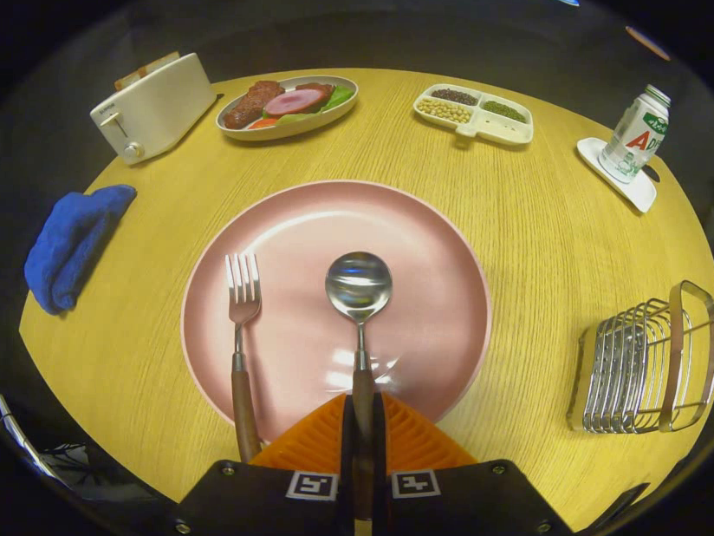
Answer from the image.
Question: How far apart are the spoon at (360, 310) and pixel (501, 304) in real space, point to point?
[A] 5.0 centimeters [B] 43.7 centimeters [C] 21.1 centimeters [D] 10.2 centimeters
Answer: D

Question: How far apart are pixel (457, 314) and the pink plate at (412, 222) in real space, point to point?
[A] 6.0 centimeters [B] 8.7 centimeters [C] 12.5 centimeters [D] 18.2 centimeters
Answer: B

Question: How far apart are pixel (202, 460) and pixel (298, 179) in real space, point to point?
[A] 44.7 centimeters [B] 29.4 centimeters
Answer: B

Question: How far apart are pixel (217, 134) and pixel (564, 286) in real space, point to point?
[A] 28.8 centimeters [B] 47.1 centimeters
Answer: B

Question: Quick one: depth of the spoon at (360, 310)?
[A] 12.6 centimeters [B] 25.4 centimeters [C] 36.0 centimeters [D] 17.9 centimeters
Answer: D

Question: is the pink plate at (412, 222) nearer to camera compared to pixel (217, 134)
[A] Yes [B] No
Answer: A

